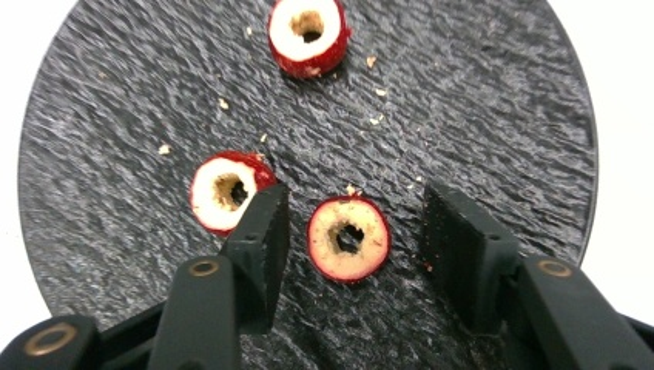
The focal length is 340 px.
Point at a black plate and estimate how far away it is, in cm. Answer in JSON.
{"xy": [485, 127], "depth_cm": 12.3}
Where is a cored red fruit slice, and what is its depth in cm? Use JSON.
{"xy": [309, 33], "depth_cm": 12.4}
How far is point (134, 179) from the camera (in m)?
0.135
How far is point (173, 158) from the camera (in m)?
0.136
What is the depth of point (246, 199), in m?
0.121
